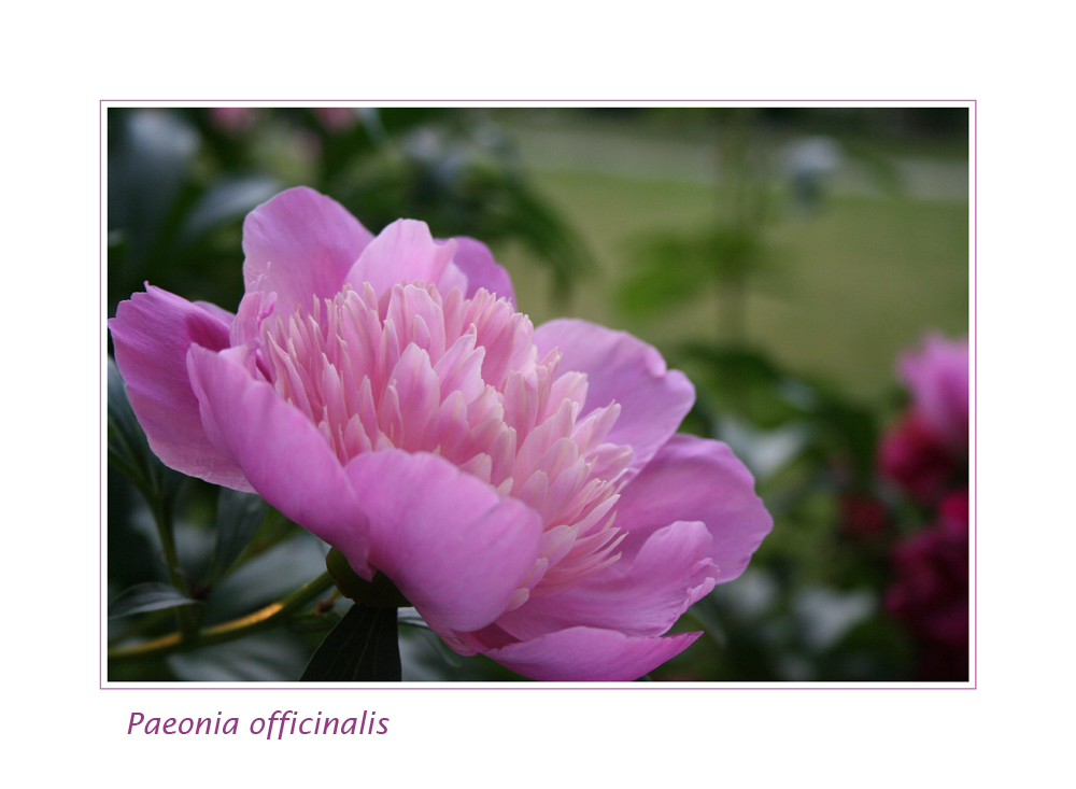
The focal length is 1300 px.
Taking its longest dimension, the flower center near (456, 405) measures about 2.7 inches.
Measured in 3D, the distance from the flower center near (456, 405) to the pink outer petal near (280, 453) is 1.3 inches.
